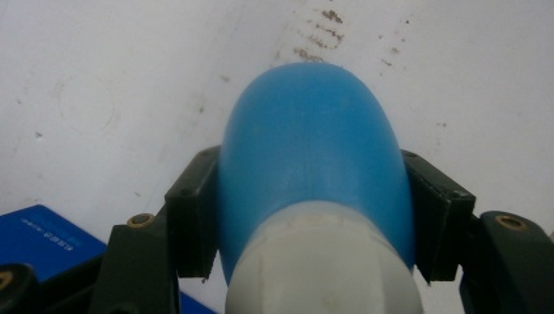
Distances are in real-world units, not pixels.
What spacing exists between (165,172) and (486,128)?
259 mm

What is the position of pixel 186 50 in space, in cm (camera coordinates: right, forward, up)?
(-7.2, 22.5, 8.5)

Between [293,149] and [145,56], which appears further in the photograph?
[145,56]

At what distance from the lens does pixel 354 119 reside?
8.3 cm

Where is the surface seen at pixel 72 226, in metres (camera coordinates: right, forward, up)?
(-0.180, 0.249, -0.062)

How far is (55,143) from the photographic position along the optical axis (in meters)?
0.245

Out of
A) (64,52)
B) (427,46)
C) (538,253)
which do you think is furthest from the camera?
(64,52)

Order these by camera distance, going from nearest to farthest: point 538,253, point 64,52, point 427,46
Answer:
point 538,253, point 427,46, point 64,52

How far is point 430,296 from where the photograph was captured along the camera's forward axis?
23.6 cm

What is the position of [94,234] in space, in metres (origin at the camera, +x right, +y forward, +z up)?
(-0.163, 0.253, -0.070)

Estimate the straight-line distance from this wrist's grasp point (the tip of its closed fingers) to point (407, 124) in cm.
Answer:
14.4

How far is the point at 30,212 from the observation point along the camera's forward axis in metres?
0.238

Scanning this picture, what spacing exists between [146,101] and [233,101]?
7.3 centimetres

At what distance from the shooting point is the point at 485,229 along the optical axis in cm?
6.8

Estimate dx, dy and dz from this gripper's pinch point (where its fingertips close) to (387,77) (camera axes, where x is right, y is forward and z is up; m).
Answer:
(0.075, 0.103, 0.067)

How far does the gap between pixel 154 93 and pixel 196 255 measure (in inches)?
7.55

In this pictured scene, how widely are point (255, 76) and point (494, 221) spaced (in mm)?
187

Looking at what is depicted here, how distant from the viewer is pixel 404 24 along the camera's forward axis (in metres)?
0.209

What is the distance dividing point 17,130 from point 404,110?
1.073ft

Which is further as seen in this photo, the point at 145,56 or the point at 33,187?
the point at 33,187

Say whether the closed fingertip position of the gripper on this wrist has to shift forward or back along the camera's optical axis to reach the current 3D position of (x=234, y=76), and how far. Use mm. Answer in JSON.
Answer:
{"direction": "forward", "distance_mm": 112}

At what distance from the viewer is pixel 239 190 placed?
0.258 ft

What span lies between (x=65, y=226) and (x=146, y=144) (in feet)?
0.338

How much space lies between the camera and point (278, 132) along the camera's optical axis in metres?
0.080

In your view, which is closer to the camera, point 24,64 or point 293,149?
point 293,149

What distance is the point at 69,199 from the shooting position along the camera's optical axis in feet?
0.823

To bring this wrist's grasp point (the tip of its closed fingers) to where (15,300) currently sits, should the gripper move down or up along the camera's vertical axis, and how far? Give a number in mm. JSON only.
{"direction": "down", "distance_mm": 19}
